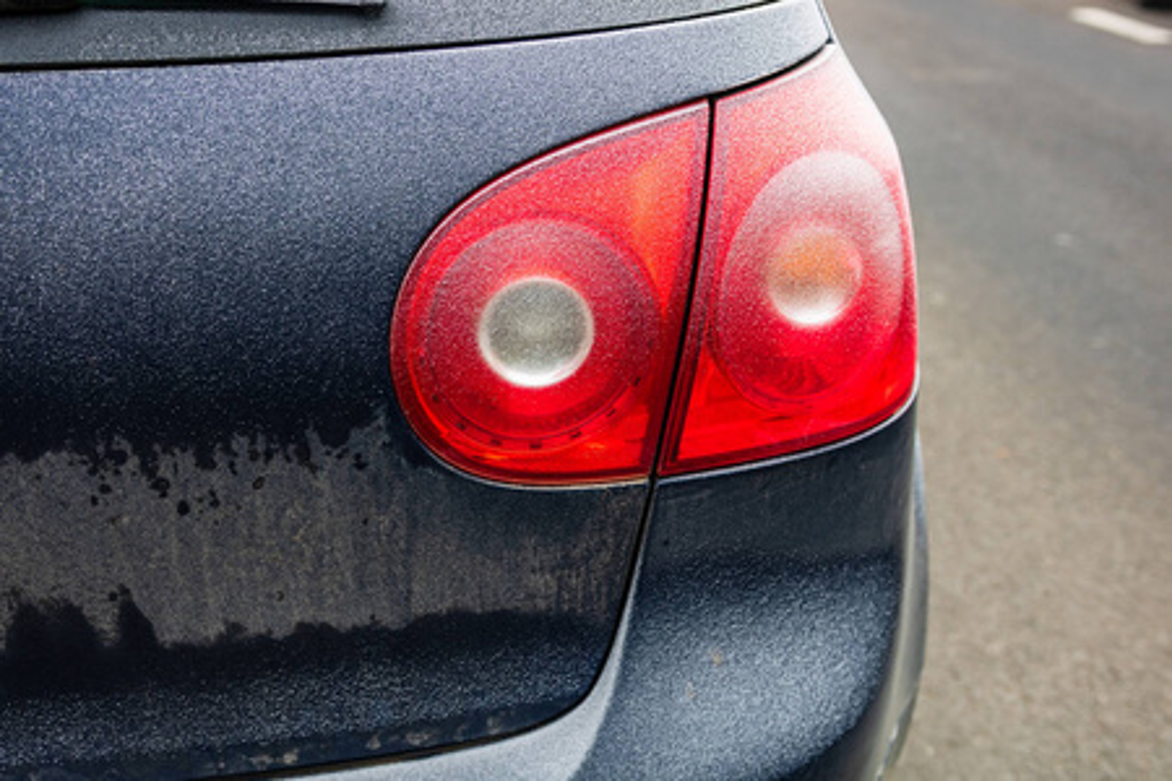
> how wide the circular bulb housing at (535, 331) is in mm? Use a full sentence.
The physical width of the circular bulb housing at (535, 331) comes out to 73 mm.
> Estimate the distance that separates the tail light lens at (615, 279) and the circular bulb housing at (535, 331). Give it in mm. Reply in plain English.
Straight-line distance, the tail light lens at (615, 279) to the circular bulb housing at (535, 331): 61 mm.
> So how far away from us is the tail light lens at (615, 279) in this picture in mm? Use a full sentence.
The tail light lens at (615, 279) has a depth from the camera of 1139 mm.
